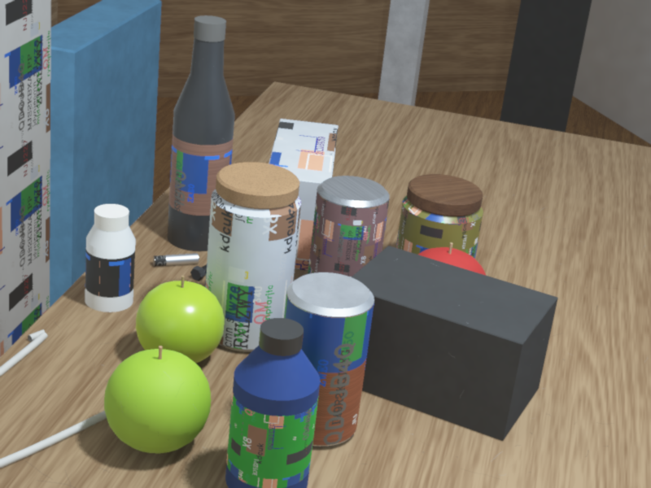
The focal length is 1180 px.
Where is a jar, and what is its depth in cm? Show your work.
Location: (251, 247)
Edges: (242, 350), (259, 163)
Apparent span = sqrt((259 - 242)^2 + (350 - 163)^2) = 188 px
Actual span: about 16.2 cm
Depth = focal length * actual span / apparent span = 1180 * 16.2 / 188 = 101.7 cm
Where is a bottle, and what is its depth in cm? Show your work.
Location: (199, 137)
Edges: (196, 251), (209, 15)
Apparent span = sqrt((209 - 196)^2 + (251 - 15)^2) = 236 px
Actual span: about 23.6 cm
Depth = focal length * actual span / apparent span = 1180 * 23.6 / 236 = 118.0 cm
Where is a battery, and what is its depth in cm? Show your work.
Location: (176, 259)
Edges: (153, 261), (198, 258)
Apparent span = sqrt((198 - 153)^2 + (261 - 258)^2) = 45 px
Actual span: about 4.5 cm
Depth = focal length * actual span / apparent span = 1180 * 4.5 / 45 = 118.0 cm
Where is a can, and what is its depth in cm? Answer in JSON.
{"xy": [334, 346], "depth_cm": 86.9}
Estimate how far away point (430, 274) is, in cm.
99.9
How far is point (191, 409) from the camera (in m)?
0.855
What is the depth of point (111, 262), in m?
1.046
